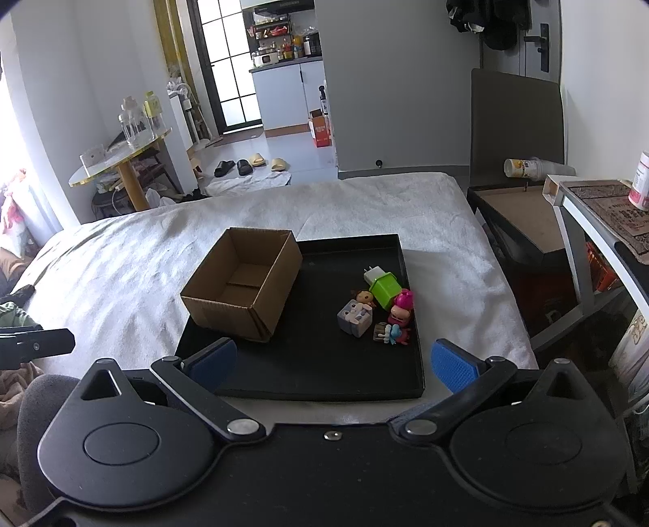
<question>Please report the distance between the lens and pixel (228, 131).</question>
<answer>3240 millimeters</answer>
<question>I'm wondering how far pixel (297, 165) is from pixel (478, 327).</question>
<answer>2008 millimeters</answer>
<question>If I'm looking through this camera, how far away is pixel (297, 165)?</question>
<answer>2191 millimeters</answer>
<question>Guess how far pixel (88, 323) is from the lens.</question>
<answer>603 millimeters</answer>
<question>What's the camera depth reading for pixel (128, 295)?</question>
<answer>663 millimeters</answer>
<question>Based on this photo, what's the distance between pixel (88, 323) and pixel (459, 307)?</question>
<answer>883 millimeters</answer>
